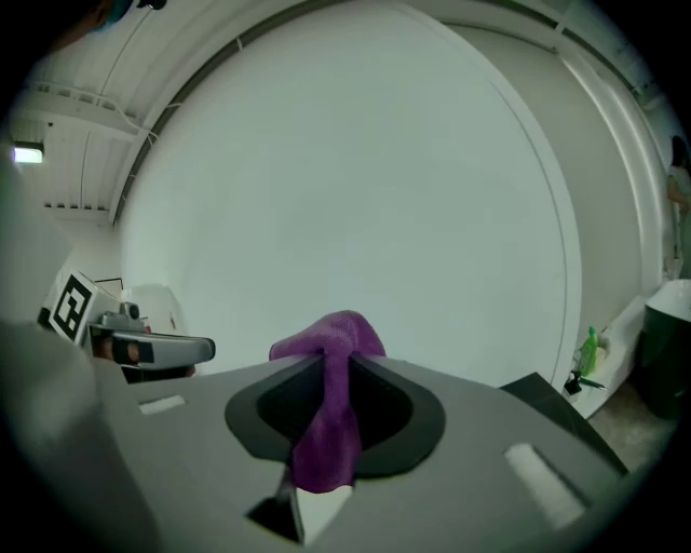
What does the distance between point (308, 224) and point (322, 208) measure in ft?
0.168

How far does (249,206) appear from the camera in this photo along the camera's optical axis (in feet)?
1.326

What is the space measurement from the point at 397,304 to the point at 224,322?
1.715 feet

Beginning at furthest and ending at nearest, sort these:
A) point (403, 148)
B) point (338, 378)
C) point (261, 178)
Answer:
point (261, 178) > point (403, 148) > point (338, 378)

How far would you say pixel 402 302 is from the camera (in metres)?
0.361

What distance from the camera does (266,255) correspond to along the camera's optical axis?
1.359 ft

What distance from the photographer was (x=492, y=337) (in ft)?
1.009

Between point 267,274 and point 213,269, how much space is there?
0.203m

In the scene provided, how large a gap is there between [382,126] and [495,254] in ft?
1.334

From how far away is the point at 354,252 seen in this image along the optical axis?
1.233 feet

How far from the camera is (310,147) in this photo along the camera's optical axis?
1.189ft

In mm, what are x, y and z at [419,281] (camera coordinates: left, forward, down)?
(-165, 346, 15)

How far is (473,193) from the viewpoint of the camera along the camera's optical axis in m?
0.291

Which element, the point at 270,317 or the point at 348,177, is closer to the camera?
the point at 348,177

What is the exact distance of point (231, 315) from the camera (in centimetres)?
43.8

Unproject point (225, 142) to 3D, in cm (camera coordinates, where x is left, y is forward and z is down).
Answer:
(41.7, 39.3, -46.0)

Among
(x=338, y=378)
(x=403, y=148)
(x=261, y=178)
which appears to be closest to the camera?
(x=338, y=378)

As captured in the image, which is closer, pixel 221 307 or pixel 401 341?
pixel 401 341

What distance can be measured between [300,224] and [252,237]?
0.149 meters

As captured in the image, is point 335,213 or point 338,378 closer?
point 338,378

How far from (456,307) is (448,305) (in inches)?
0.77

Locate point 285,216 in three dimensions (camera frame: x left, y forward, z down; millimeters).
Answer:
(156, 397, -152)

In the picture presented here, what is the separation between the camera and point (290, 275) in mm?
408
